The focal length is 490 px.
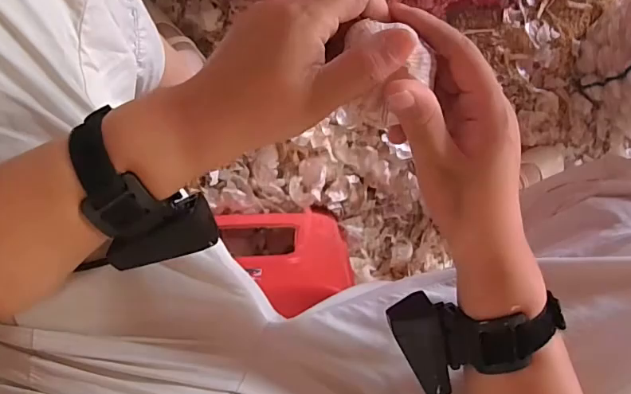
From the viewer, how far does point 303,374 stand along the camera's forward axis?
0.326 meters

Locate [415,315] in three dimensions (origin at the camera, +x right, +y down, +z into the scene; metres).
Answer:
(0.062, 0.072, 0.291)

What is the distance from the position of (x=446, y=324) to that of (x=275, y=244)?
40.0cm

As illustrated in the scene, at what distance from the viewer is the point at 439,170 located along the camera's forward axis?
0.246 m

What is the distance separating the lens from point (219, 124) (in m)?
0.242

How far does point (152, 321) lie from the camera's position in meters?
0.325

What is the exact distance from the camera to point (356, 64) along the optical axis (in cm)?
22.7

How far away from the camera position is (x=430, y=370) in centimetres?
29.8

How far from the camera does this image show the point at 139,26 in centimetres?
43.5

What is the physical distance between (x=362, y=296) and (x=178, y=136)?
0.200 meters

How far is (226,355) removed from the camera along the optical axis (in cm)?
31.8

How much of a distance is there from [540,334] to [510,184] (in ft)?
0.311

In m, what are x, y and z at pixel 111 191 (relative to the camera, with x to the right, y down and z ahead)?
(-0.105, -0.003, 0.239)

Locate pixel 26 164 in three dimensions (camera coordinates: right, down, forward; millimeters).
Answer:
(-157, -18, 235)

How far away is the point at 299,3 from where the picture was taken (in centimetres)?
22.9
